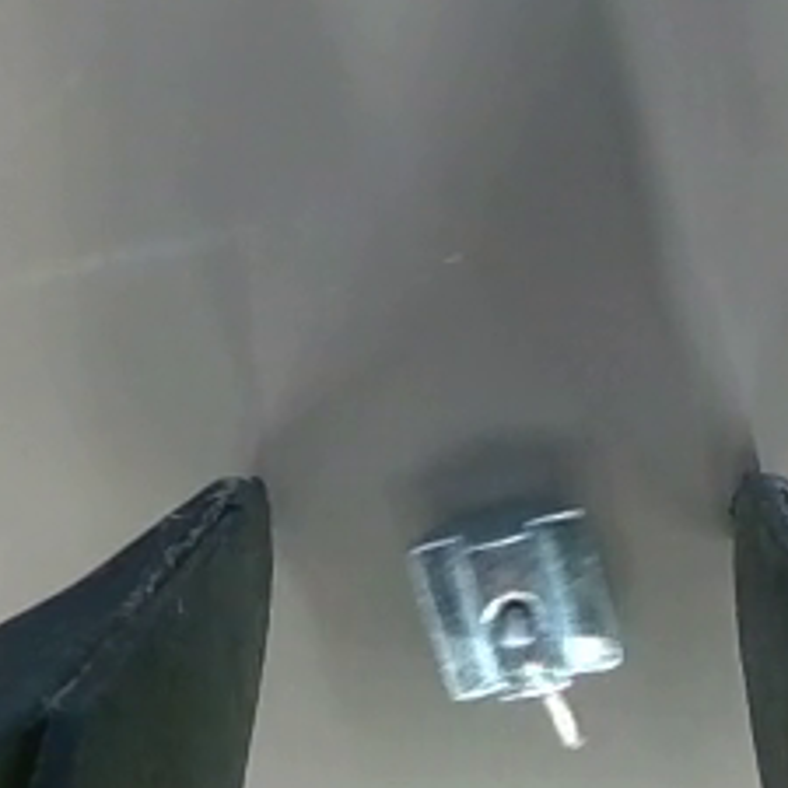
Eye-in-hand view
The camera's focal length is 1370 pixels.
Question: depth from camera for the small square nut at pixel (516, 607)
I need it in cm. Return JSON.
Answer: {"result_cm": 15.4}

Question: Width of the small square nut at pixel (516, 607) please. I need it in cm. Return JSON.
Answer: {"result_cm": 2.1}

